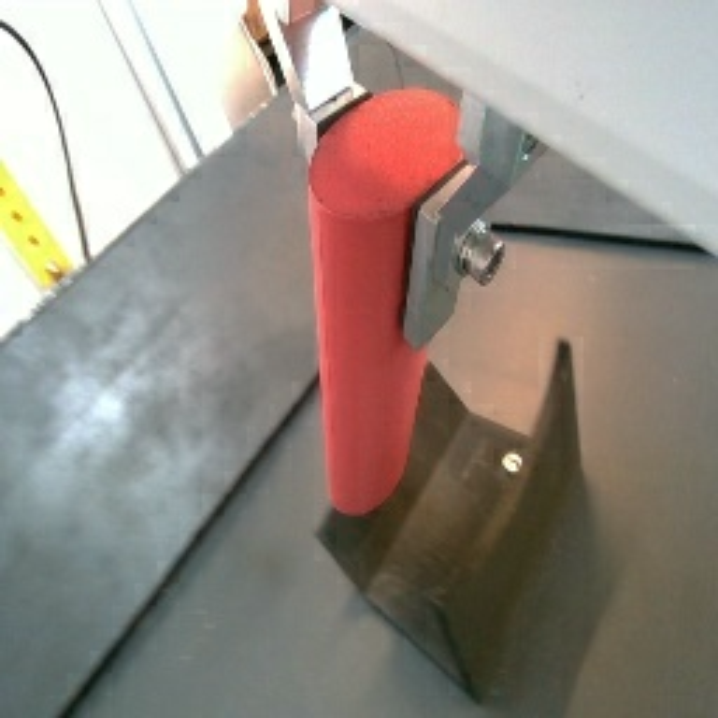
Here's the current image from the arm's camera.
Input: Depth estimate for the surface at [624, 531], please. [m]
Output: 0.230 meters
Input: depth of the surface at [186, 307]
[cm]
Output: 39.6 centimeters
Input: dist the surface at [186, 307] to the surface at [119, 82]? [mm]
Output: 230 millimeters
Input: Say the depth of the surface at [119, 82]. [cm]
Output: 47.3 centimeters
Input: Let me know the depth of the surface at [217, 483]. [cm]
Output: 35.9 centimeters
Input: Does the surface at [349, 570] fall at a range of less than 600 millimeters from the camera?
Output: Yep
